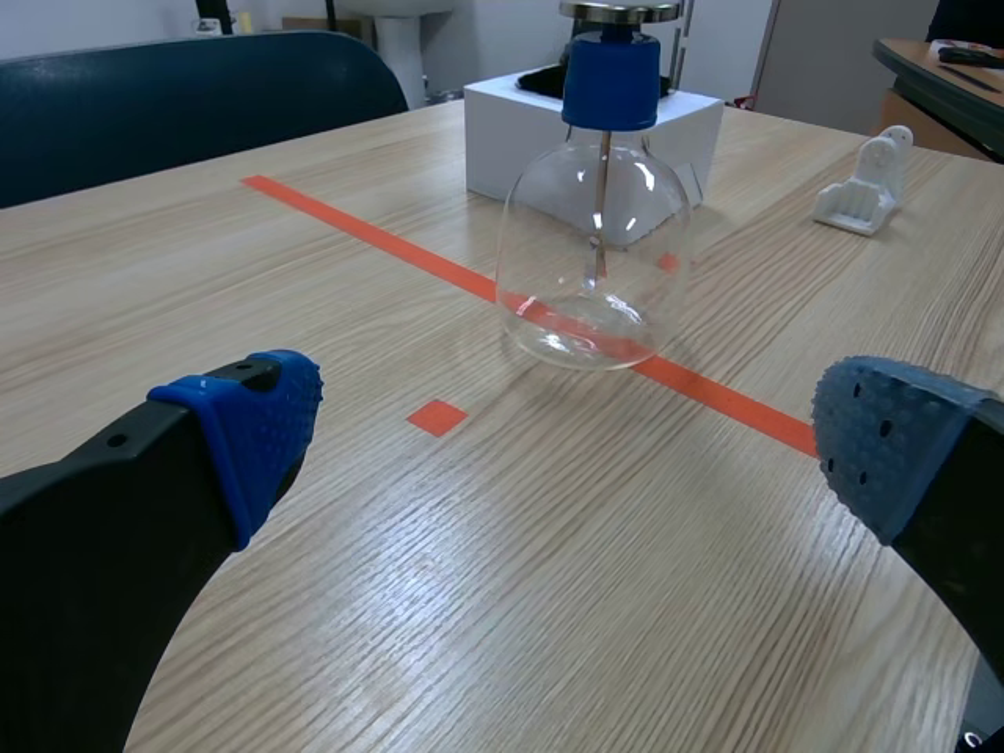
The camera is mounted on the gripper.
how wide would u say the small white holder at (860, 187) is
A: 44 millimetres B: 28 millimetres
A

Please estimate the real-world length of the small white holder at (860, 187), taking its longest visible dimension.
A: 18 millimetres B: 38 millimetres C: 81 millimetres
C

